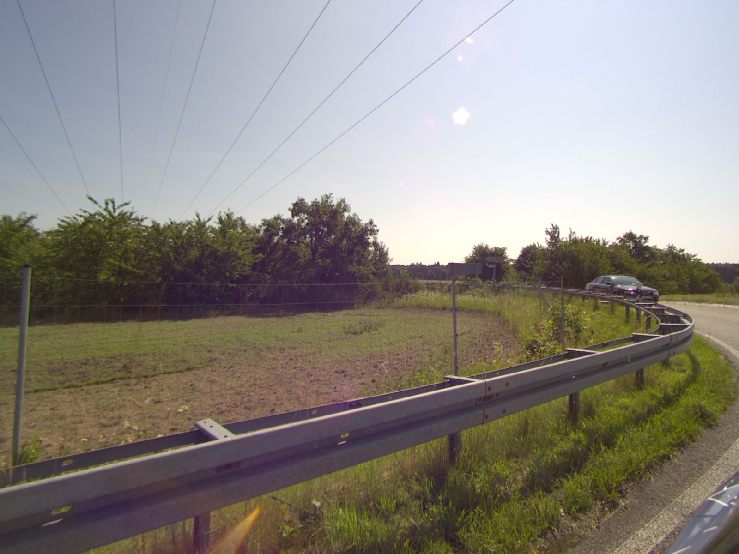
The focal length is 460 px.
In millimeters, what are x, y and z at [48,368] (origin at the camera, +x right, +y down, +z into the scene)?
(-7795, 2136, 10893)

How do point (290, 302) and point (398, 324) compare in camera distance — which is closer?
point (398, 324)

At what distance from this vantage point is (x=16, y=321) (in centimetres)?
2074

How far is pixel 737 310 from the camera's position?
18.9 metres

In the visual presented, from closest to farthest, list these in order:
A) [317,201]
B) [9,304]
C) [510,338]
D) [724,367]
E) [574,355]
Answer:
1. [724,367]
2. [574,355]
3. [510,338]
4. [9,304]
5. [317,201]

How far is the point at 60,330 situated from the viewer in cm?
1776

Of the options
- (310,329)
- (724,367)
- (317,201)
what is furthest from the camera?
(317,201)

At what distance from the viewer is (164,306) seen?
25780mm

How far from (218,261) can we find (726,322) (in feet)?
74.5

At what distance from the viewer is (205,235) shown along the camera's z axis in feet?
92.7

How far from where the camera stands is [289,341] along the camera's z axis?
1528 cm

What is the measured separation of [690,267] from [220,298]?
67.6 metres

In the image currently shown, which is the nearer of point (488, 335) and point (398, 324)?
point (488, 335)

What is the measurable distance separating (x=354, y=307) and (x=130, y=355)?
17.6m

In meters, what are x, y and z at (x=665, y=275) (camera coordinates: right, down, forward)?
(37.10, -0.16, 58.75)

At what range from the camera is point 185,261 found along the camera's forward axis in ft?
79.3

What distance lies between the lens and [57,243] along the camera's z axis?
22880 mm

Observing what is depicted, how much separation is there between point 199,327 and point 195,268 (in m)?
6.05

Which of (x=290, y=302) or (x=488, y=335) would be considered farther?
(x=290, y=302)

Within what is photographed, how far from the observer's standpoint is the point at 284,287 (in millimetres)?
36383

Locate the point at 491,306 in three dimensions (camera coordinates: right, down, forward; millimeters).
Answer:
(6683, 1566, 25474)

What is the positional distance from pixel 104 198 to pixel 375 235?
1693 centimetres

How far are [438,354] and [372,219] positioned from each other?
65.6 feet
